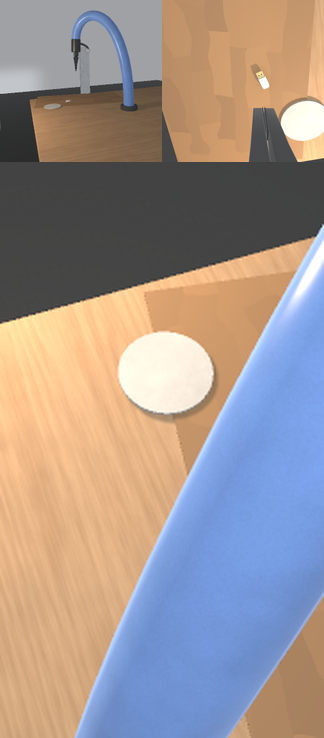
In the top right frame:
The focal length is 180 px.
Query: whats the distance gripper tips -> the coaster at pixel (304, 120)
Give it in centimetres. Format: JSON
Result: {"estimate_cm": 26.0}
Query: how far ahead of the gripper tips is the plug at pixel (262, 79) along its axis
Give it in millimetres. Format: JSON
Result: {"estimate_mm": 185}
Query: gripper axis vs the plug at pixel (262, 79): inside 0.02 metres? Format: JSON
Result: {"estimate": false}
